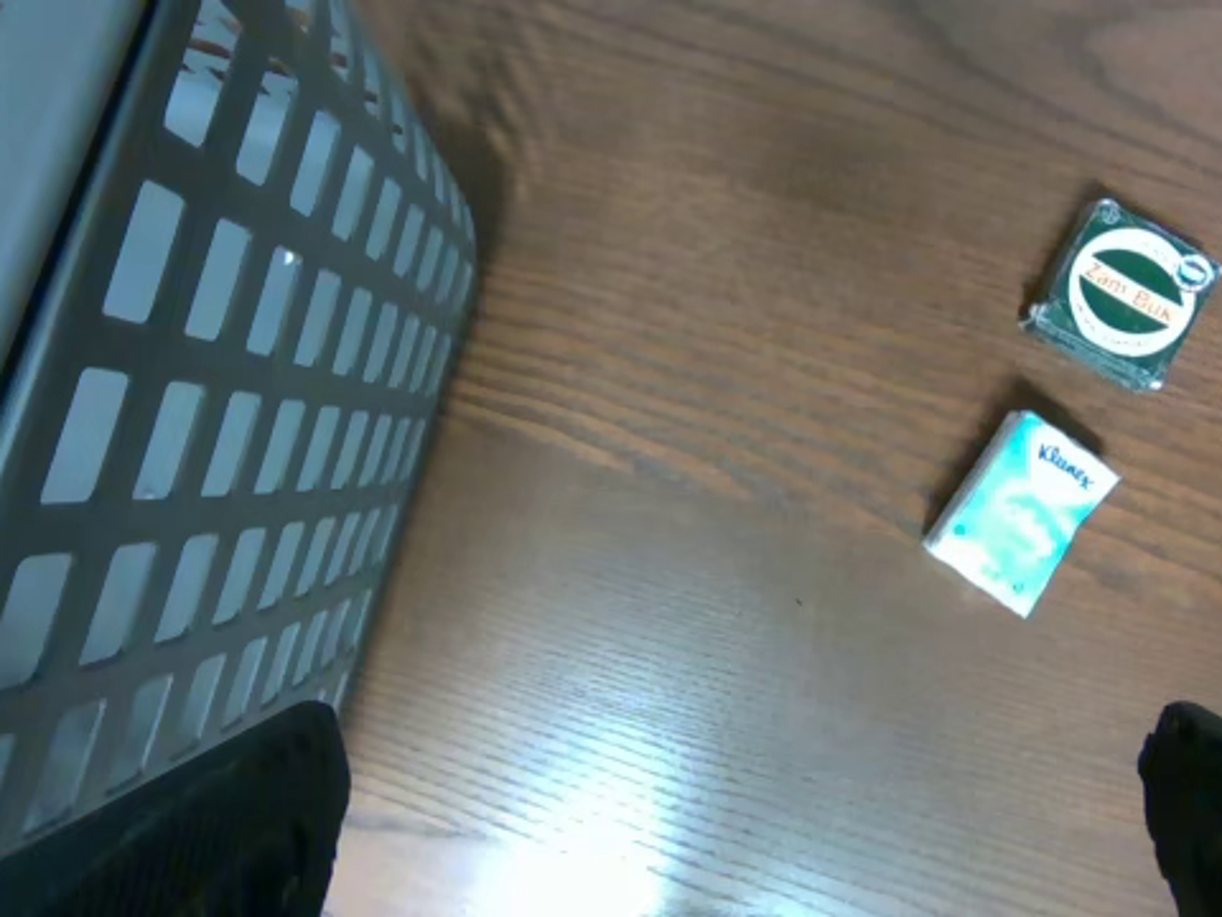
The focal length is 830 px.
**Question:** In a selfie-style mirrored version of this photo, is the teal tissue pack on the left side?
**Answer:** yes

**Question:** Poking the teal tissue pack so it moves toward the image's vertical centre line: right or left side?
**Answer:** right

